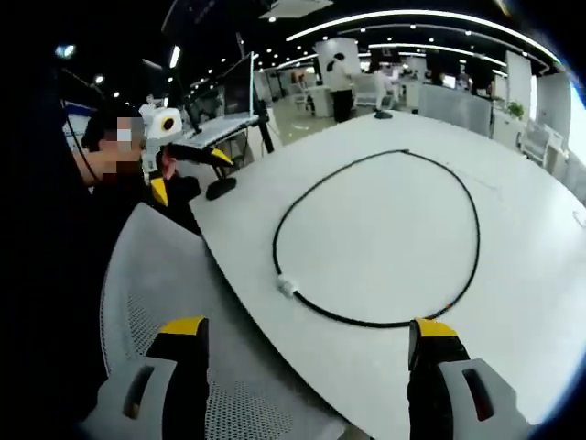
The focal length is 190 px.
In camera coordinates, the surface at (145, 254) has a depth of 22.5 cm.
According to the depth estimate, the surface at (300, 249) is 32.7 cm from the camera.
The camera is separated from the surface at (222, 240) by 38.2 cm.
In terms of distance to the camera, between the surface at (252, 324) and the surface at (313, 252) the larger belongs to the surface at (313, 252).
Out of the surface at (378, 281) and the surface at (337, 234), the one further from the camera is the surface at (337, 234).
